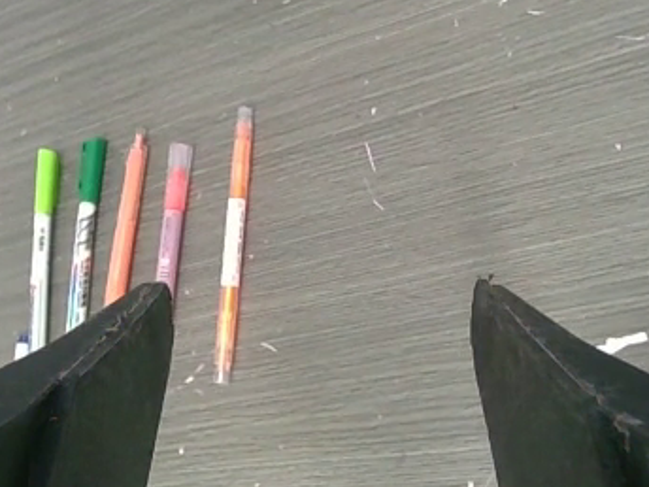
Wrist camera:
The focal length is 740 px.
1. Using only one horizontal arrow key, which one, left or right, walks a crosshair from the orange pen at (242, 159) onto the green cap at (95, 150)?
Left.
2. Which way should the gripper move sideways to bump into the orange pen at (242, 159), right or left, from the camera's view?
Left.
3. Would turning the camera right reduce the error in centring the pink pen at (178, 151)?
No.
